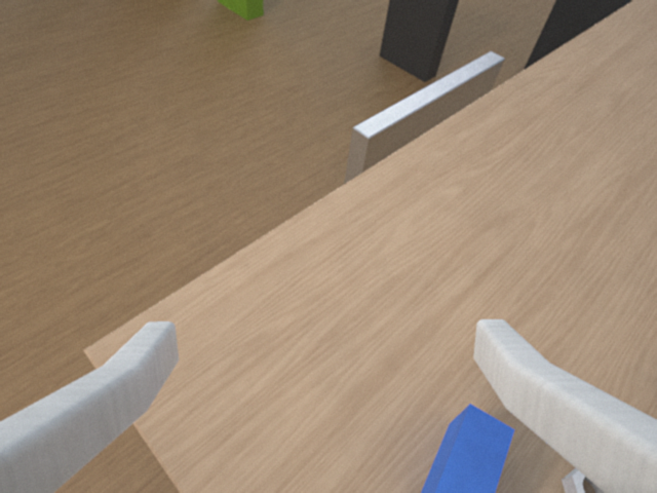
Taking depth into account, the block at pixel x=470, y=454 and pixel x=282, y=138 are 66.2 inches apart.
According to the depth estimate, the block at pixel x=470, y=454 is 9.8 inches from the camera.
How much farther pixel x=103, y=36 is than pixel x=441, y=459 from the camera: 75.2 inches.
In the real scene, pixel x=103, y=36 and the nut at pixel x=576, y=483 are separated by 102.0 inches, point to point.
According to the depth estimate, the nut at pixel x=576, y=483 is 10.7 inches from the camera.
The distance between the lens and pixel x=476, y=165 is 18.7 inches.
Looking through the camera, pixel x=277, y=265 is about 14.6 inches away.
